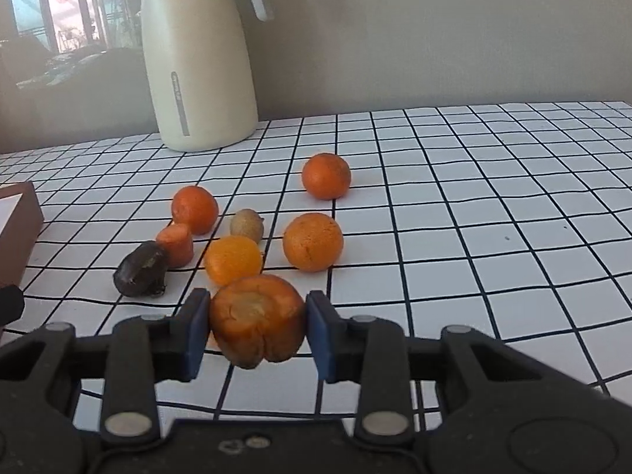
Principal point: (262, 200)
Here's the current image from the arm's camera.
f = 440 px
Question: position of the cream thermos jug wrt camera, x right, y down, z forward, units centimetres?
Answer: (-6.9, -14.5, 49.1)

